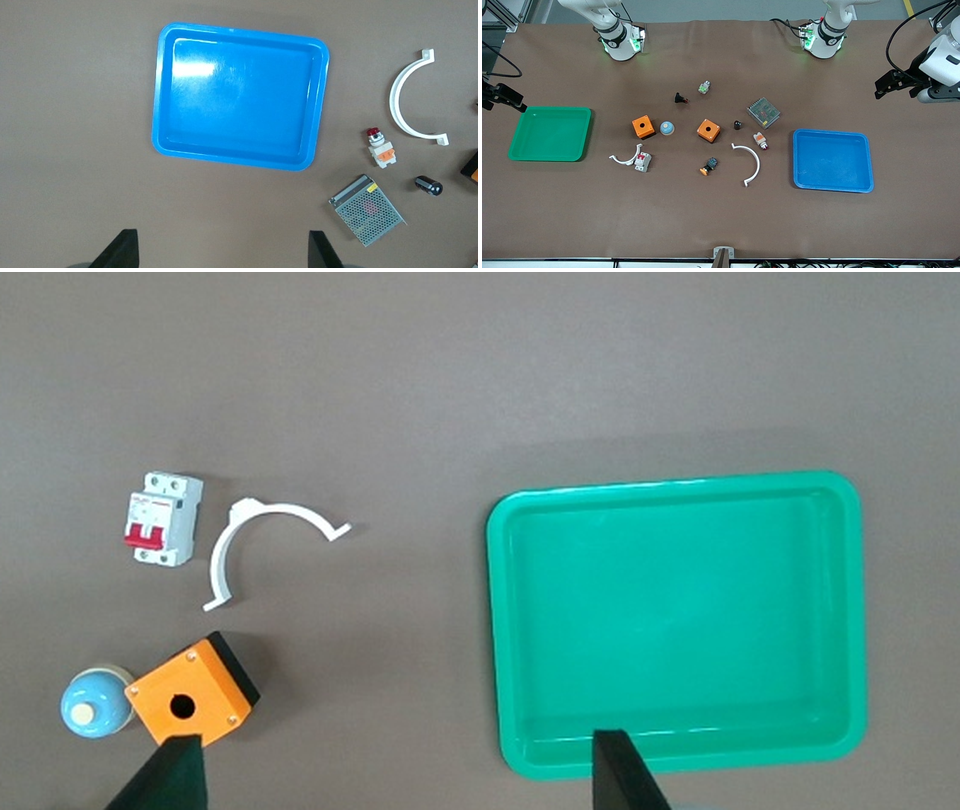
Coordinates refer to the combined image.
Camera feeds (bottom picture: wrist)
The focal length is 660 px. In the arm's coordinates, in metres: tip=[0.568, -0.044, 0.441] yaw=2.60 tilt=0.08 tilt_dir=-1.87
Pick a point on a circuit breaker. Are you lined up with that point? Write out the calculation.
Circuit breaker: pixel (162, 521)
Spot straight below the gripper: (435, 548)
Offset right in the picture: about -0.224 m
Offset up in the picture: about 0.033 m
Picture right, in the arm's axes = (cos(yaw), sin(yaw)) = (cos(2.60), sin(2.60)) = (-0.857, 0.516)
Picture up, in the arm's axes = (-sin(yaw), cos(yaw)) = (-0.516, -0.857)
Move = offset right * picture right + offset up * picture up = -0.224 * (-0.857, 0.516) + 0.033 * (-0.516, -0.857) = (0.175, -0.144) m
New position = tip + move = (0.568, -0.044) + (0.175, -0.144) = (0.743, -0.188) m
Distance to move = sqrt(0.175^2 + (-0.144)^2) = 0.227 m
Lined up (within 0.02 m)? 0.227 >= 0.02, so no
